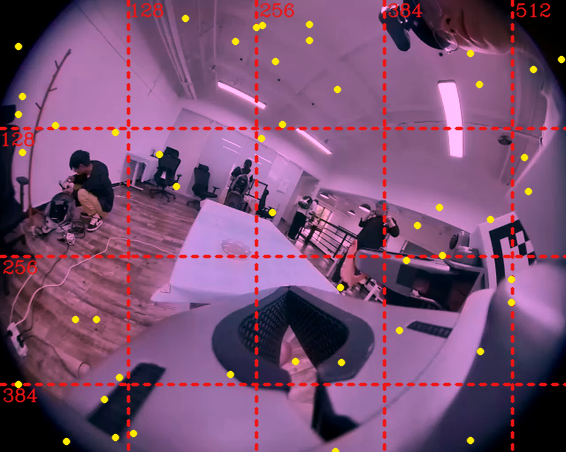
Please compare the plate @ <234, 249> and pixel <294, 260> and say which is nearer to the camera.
It looks like the plate @ <234, 249> is nearer.
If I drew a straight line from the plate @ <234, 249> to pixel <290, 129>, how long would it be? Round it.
It comes to 4.5 m.
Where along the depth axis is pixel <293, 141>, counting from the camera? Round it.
The camera is 4.0 m from pixel <293, 141>.
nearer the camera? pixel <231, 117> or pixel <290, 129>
Pixel <231, 117> is nearer the lens.
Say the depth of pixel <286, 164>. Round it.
Looks like 4.2 m.
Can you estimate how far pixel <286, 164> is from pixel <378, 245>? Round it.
The distance is about 3.6 m.
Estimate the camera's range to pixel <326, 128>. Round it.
Approximately 3.4 m.
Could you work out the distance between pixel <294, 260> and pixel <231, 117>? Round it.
~4.1 m
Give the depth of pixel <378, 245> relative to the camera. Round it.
Around 1.8 m.
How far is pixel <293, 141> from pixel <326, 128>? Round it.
Roughly 1.1 m in a straight line.
